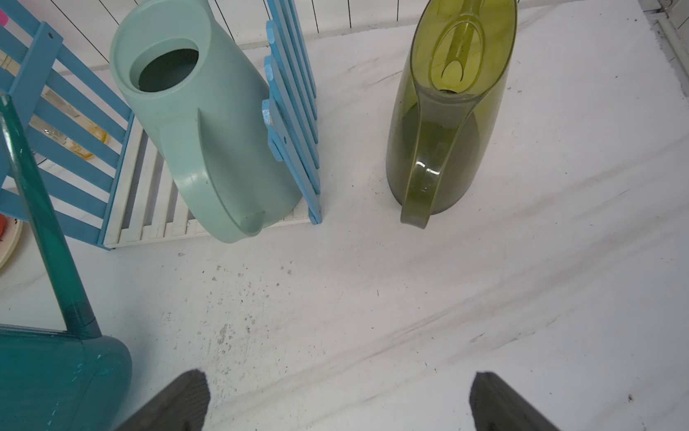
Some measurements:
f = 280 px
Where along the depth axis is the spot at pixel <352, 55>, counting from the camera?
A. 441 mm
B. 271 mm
A. 441 mm
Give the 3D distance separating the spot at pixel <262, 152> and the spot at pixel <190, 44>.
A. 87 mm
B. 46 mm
A. 87 mm
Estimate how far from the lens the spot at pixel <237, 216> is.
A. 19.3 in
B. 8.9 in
B. 8.9 in
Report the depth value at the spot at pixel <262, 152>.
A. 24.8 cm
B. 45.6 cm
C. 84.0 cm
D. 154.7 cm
A. 24.8 cm
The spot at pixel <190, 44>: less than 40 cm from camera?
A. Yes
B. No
A. Yes
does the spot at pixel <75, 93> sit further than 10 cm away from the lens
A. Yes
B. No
A. Yes
